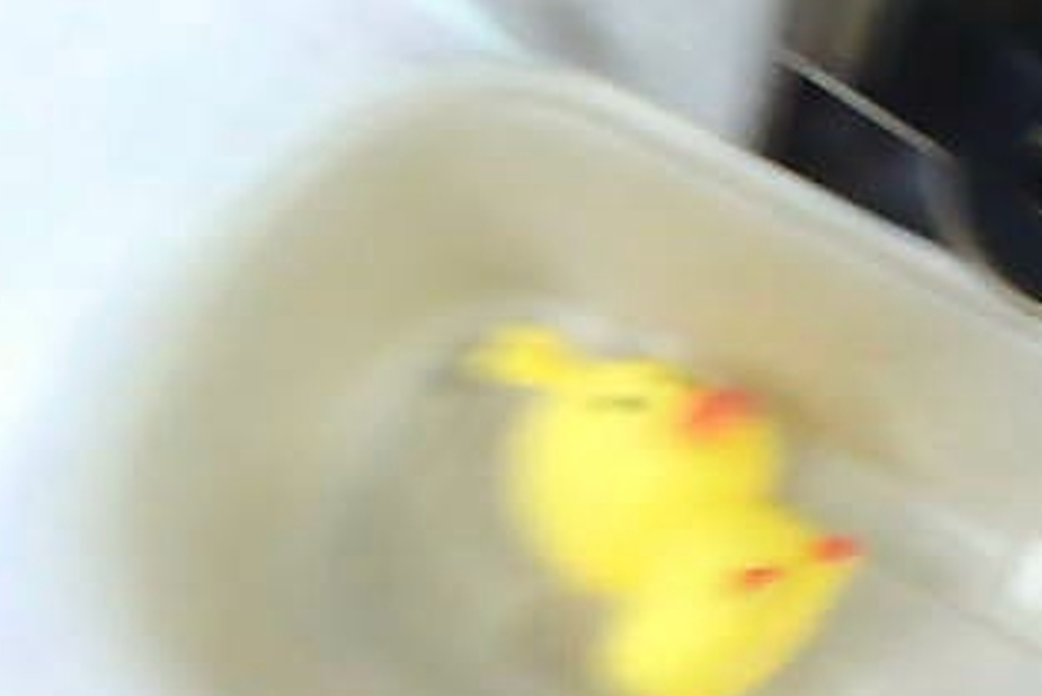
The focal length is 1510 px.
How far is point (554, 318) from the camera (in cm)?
25.4
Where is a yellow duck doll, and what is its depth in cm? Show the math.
Position in the image: (640, 467)
Edge pixels: (544, 564), (766, 416)
Size in the image = sqrt((766 - 544)^2 + (564 - 416)^2) = 267 px
Real size ≈ 3.9 cm
Distance from the camera = focal length * real size / size in the image = 1510 * 3.9 / 267 = 22.1 cm
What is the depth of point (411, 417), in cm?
25.0
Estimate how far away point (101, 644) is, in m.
0.239
